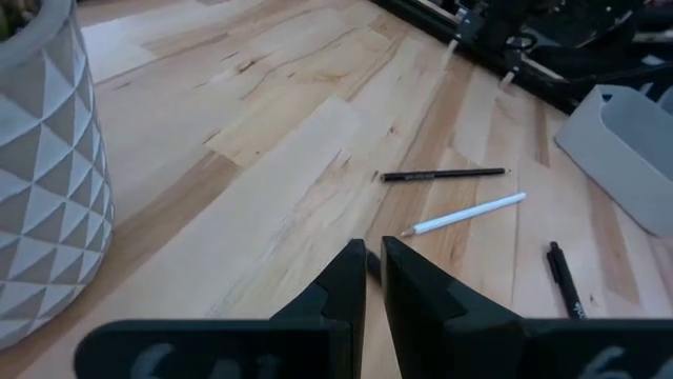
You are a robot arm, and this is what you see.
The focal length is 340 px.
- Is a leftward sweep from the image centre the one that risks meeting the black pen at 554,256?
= no
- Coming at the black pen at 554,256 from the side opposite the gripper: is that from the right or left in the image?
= right
